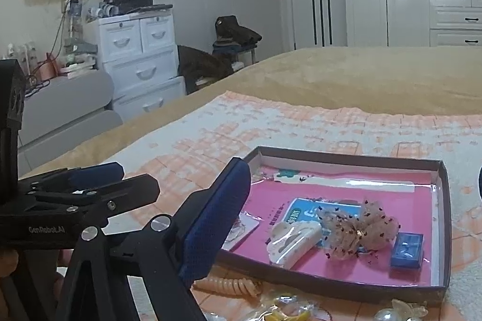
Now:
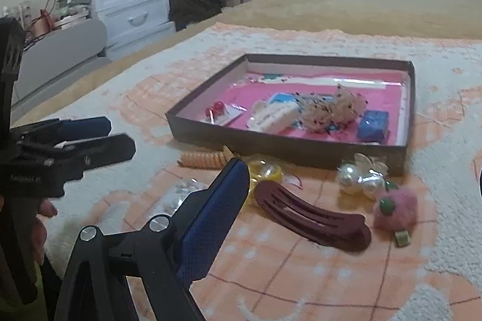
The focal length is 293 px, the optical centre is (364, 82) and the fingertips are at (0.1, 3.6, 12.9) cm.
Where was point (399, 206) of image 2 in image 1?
out of view
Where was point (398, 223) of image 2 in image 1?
out of view
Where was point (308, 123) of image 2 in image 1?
[336, 254]
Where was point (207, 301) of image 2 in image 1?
out of view
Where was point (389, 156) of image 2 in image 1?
[428, 296]
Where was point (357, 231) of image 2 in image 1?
out of view
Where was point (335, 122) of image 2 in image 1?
[365, 247]
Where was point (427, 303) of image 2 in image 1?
out of view
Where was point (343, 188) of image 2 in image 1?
out of view
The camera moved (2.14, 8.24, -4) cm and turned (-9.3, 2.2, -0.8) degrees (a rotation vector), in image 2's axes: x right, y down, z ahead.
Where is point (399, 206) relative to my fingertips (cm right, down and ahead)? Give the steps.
In image 1: out of view, so can't triangulate
Depth ≈ 20.8 cm
Right of the camera ≈ 2.6 cm
Down from the camera ≈ 9.4 cm
From the fingertips = (right, down, depth) − fingertips = (2.6, 9.4, 20.8) − (0.1, 3.6, 12.9) = (2.5, 5.8, 7.9) cm
Would closing now pinch that exact spot? no
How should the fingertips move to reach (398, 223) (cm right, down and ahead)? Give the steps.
In image 1: out of view, so can't triangulate
Depth ≈ 20.5 cm
Right of the camera ≈ 2.6 cm
Down from the camera ≈ 10.8 cm
From the fingertips = (right, down, depth) − fingertips = (2.6, 10.8, 20.5) − (0.1, 3.6, 12.9) = (2.5, 7.2, 7.6) cm
Would closing now pinch that exact spot? no
